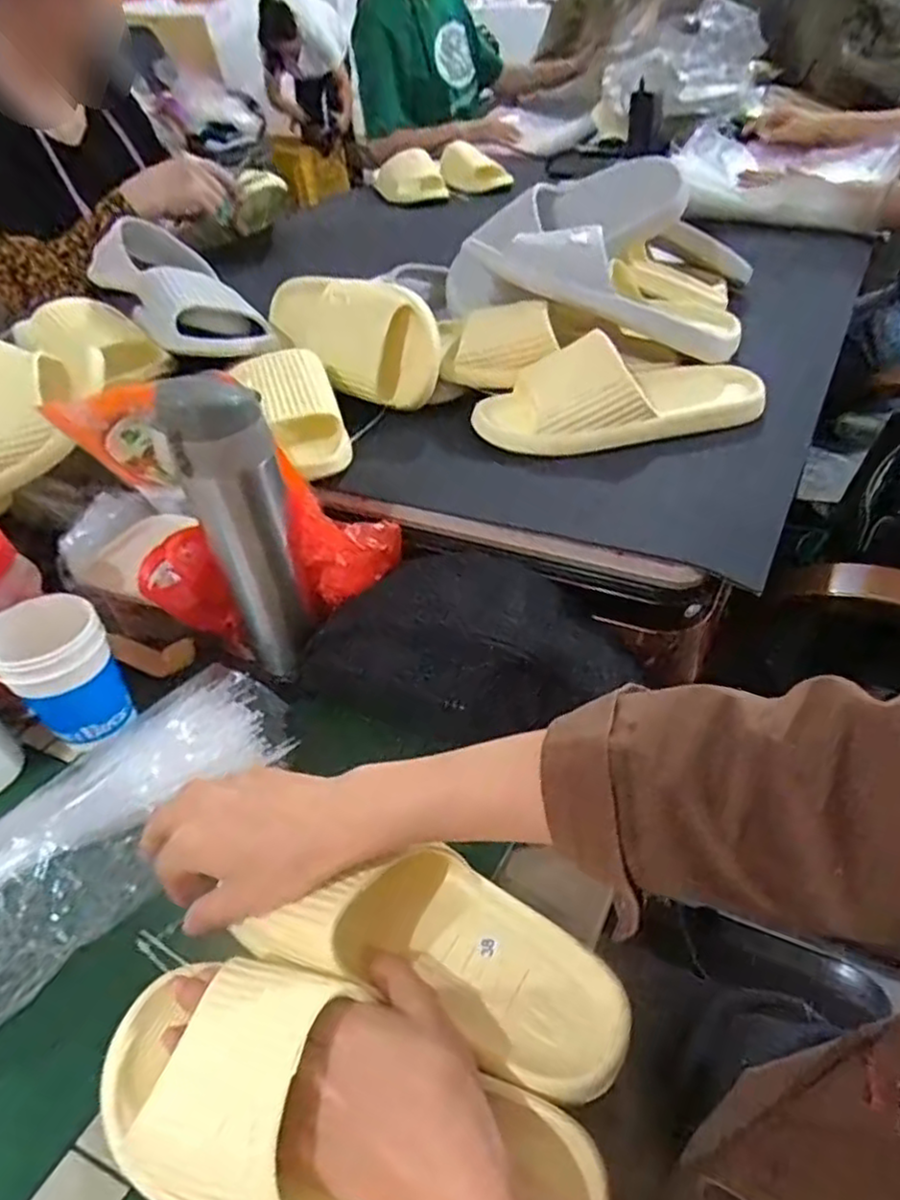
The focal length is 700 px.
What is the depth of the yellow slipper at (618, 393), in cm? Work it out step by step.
Edges: (471, 425), (754, 375)
True size parallel to the image plane ≈ 26.1 cm
Size in pixels = √((754 - 471)² + (425 - 375)²) = 287 px
Depth = focal length · true size / size in pixels = 700 · 26.1 / 287 = 63.7 cm
